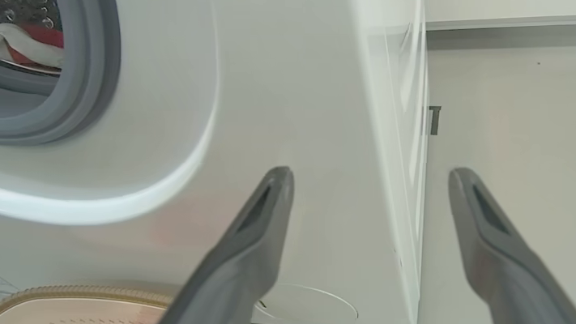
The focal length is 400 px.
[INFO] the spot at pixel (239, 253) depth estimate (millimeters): 85
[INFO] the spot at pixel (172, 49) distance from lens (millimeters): 246
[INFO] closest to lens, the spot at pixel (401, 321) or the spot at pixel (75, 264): spot at pixel (401, 321)
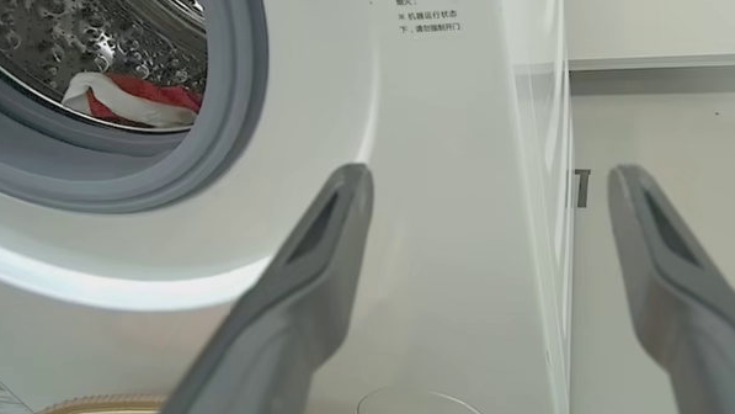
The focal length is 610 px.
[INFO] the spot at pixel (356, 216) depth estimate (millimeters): 103
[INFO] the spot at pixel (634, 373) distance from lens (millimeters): 580
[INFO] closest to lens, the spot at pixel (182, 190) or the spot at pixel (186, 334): spot at pixel (182, 190)
